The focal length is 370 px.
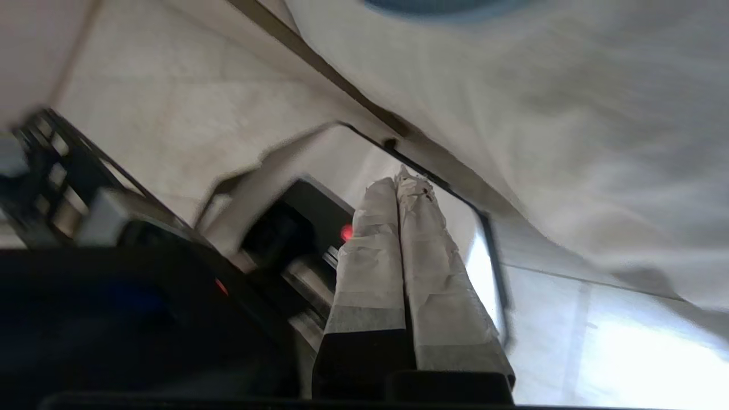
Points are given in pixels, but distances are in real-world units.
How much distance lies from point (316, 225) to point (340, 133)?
5.53 inches

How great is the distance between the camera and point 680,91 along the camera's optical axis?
0.580ft

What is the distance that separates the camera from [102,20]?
1.314 m

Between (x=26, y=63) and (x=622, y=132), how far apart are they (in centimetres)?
175.3

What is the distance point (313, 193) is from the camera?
55.2 cm

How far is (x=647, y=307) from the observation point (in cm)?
55.4

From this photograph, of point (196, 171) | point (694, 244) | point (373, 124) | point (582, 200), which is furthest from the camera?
point (196, 171)

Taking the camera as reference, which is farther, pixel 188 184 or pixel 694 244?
pixel 188 184

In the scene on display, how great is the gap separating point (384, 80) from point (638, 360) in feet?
1.909

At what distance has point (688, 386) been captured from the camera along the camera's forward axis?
52.4 cm

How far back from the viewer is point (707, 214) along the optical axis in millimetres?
182

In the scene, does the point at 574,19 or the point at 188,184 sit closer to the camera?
the point at 574,19

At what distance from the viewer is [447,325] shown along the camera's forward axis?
7.4cm

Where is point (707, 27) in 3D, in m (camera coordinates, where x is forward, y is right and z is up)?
(0.171, 0.158, 0.084)

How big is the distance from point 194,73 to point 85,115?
555 millimetres

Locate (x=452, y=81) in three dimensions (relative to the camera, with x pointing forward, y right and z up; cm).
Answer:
(24.0, 5.5, 8.2)

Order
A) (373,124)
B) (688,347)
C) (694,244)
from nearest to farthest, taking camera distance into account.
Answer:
(694,244), (688,347), (373,124)

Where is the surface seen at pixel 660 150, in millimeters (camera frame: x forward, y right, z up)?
(185, 148, 29)

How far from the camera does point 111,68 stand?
1252mm

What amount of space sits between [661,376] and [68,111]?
183.9 centimetres

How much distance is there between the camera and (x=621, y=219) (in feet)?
0.742

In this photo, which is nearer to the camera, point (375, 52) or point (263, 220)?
point (375, 52)

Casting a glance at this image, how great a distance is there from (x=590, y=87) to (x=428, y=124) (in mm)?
123
